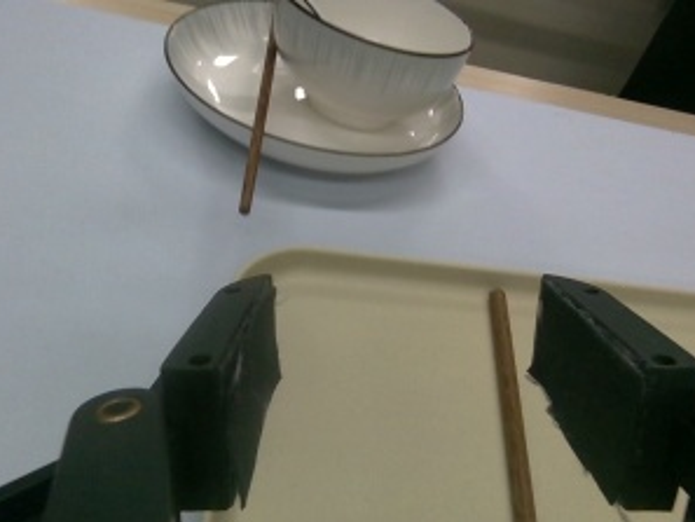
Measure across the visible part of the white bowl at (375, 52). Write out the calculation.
Real span: about 9.4 cm
Edges: (288, 64), (462, 64)
Span in pixels = 462 - 288 = 174 px
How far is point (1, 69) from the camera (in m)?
0.28
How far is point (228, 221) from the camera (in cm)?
24.3
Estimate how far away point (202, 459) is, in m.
0.07
